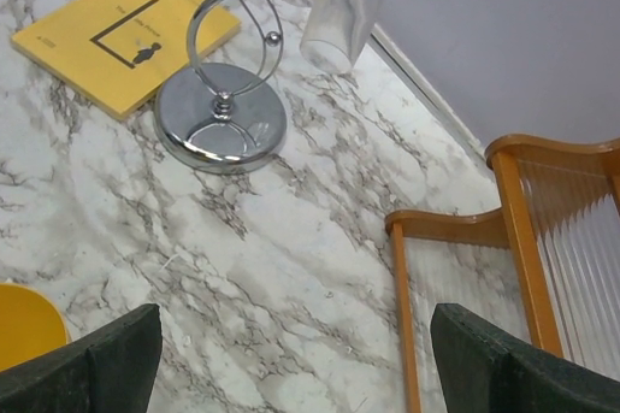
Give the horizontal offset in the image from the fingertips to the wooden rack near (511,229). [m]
0.162 m to the right.
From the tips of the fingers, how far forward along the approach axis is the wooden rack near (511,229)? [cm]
About 17.0 cm.
